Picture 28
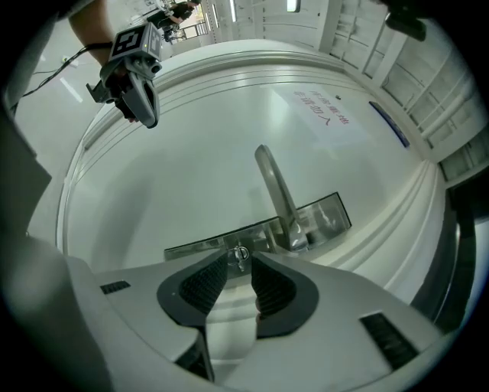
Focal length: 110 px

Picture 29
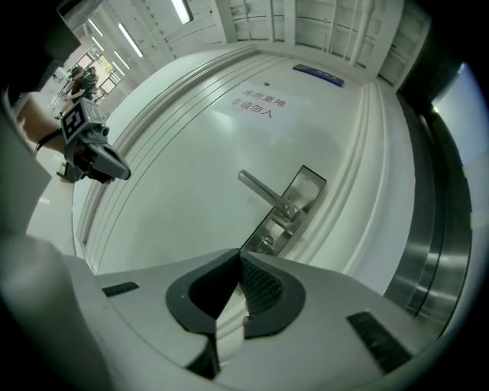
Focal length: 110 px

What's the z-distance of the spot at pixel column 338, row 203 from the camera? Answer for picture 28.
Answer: 18.1 cm
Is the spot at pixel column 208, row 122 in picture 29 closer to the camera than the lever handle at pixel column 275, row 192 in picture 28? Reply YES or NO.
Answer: NO
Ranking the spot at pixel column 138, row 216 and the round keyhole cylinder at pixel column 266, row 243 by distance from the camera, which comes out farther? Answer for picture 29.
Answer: the spot at pixel column 138, row 216
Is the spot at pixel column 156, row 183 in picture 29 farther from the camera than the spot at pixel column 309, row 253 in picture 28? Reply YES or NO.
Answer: YES
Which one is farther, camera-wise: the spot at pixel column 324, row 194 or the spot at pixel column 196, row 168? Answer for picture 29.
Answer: the spot at pixel column 196, row 168
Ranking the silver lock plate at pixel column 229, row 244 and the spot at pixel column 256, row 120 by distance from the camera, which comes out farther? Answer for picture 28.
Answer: the spot at pixel column 256, row 120
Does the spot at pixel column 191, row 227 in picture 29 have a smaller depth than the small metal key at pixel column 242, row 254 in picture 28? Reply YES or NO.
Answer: NO
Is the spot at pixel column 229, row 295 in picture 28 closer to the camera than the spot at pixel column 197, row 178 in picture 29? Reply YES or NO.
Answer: YES
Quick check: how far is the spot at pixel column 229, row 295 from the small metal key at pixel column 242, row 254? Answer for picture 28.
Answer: 6.4 cm
